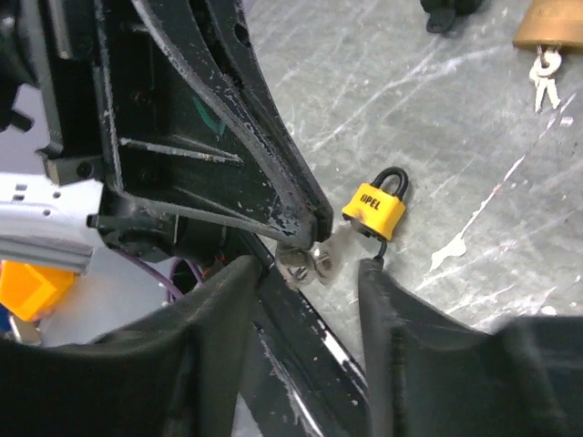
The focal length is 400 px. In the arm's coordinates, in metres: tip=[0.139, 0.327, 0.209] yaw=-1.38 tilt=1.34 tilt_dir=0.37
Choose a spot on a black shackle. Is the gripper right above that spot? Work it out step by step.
Black shackle: pixel (396, 172)
Where the gripper would land: (307, 266)
Offset right in the image: about -0.045 m (measured parallel to the ground, though from here the point appears right of the landing spot)
Offset up in the image: about 0.137 m
Image right, in the arm's axes = (cos(yaw), sin(yaw)) = (cos(-1.38), sin(-1.38)) = (0.190, -0.982)
Image up, in the arm's axes = (-sin(yaw), cos(yaw)) = (0.982, 0.190)
Move = offset right * image right + offset up * image up = -0.045 * (0.190, -0.982) + 0.137 * (0.982, 0.190) = (0.126, 0.070) m
Target = tip + move = (0.139, 0.327) + (0.126, 0.070) = (0.265, 0.397) m
Length of the move = sqrt(0.126^2 + 0.070^2) = 0.144 m
Lined up (within 0.02 m)? 0.144 >= 0.02, so no
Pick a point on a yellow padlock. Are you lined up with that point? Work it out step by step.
Yellow padlock: pixel (375, 207)
Where the gripper would land: (307, 266)
Offset right in the image: about -0.062 m (measured parallel to the ground, though from here the point appears right of the landing spot)
Offset up in the image: about 0.103 m
Image right, in the arm's axes = (cos(yaw), sin(yaw)) = (cos(-1.38), sin(-1.38)) = (0.190, -0.982)
Image up, in the arm's axes = (-sin(yaw), cos(yaw)) = (0.982, 0.190)
Move = offset right * image right + offset up * image up = -0.062 * (0.190, -0.982) + 0.103 * (0.982, 0.190) = (0.089, 0.080) m
Target = tip + move = (0.139, 0.327) + (0.089, 0.080) = (0.228, 0.407) m
Length of the move = sqrt(0.089^2 + 0.080^2) = 0.120 m
Lined up (within 0.02 m)? 0.120 >= 0.02, so no
